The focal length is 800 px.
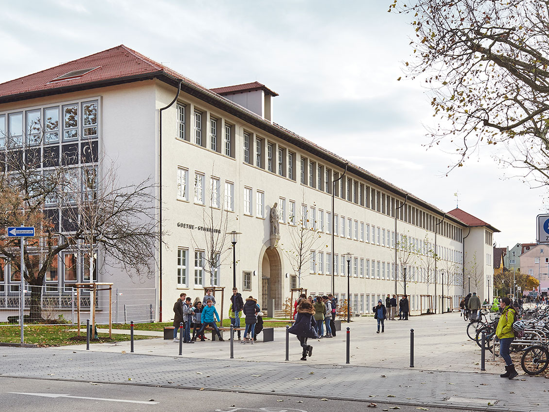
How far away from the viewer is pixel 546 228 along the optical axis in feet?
48.8

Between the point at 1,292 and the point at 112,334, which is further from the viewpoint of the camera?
the point at 1,292

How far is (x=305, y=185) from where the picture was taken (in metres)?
52.2

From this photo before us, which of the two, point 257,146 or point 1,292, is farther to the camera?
point 257,146

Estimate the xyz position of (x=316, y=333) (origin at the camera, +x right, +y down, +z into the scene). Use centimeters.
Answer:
(136, 419, 2659)

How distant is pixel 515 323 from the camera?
1875cm

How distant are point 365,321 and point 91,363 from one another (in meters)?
31.9

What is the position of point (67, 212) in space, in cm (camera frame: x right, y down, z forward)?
(-909, 26, 3469)

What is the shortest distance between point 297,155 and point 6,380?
39.6 metres

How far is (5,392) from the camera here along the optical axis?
11.3 meters

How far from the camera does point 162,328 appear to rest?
30.7 metres

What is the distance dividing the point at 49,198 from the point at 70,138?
12.9 feet

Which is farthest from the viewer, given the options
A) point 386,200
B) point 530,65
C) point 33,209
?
point 386,200

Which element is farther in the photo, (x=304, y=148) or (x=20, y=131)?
(x=304, y=148)

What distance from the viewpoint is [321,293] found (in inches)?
2097

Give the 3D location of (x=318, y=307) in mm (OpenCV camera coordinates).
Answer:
(1480, 3429, 27252)

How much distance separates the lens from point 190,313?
23797 mm

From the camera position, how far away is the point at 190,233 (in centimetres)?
3779

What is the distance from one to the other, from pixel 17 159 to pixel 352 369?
71.0ft

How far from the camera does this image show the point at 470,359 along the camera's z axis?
62.5ft

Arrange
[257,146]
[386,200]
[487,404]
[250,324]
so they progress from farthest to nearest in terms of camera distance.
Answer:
[386,200]
[257,146]
[250,324]
[487,404]

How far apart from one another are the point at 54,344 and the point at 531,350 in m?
12.3

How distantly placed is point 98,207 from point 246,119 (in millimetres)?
14363
